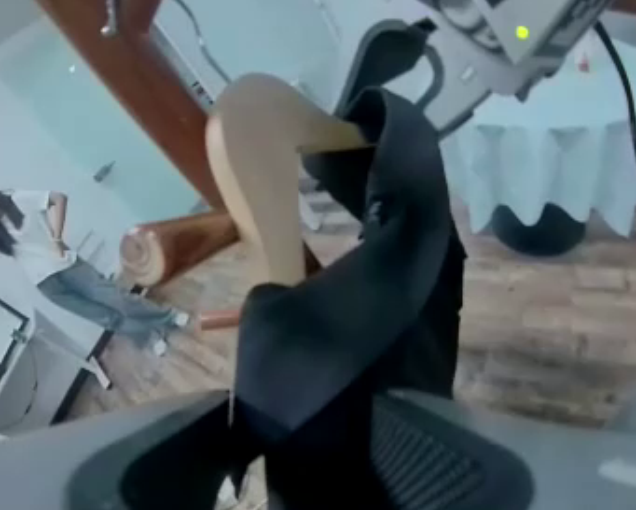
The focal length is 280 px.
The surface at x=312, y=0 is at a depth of 117.5 centimeters.
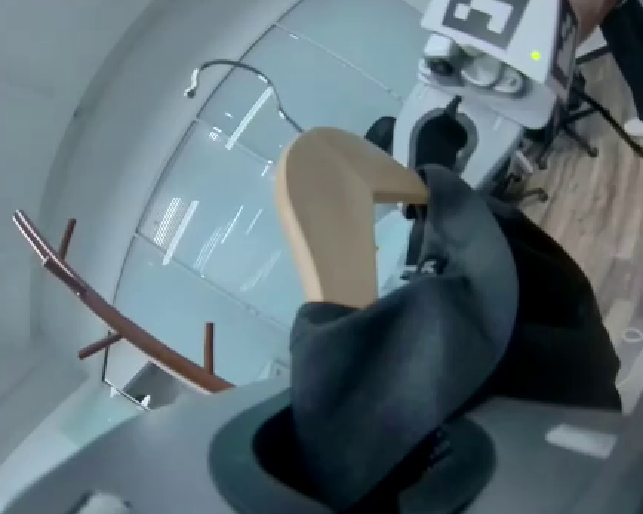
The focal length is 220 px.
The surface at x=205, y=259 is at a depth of 178.1 centimeters.
